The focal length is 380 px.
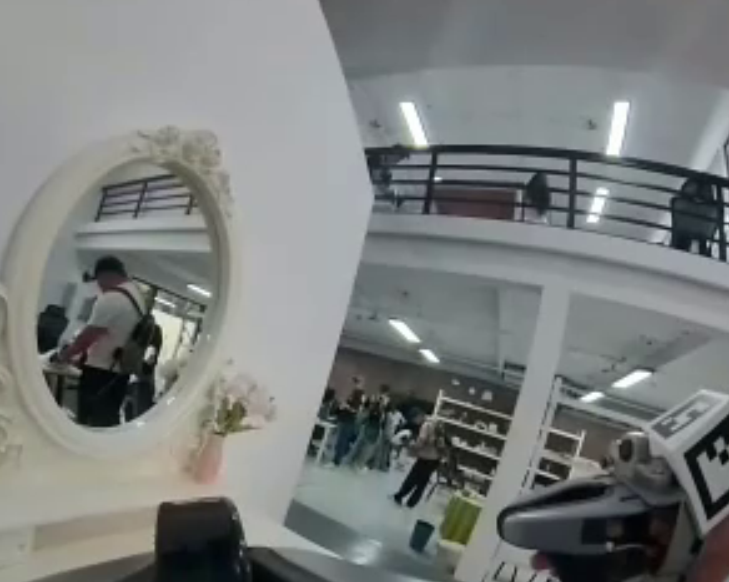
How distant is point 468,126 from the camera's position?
4721mm

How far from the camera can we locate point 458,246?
358.0cm

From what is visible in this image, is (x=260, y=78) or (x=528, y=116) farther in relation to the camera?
(x=528, y=116)

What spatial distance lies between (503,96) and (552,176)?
4.033 feet

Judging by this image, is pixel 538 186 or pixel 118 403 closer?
pixel 118 403

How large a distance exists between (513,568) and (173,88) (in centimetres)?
407.0

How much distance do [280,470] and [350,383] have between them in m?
4.63

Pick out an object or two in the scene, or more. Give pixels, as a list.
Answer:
- railed mezzanine [602,191]

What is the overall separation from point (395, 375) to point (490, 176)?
316.3 centimetres

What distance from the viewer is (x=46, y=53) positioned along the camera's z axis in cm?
43.1

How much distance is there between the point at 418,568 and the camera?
303.0 cm

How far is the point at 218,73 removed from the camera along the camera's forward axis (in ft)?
2.61

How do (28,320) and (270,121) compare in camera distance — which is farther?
(270,121)

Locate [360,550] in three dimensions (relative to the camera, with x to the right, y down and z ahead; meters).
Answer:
(0.113, 2.327, 3.031)

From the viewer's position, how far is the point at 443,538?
3397 mm

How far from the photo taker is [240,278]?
0.90m

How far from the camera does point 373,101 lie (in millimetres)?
4807

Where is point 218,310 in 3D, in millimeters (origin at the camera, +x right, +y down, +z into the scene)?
(-342, 41, 856)
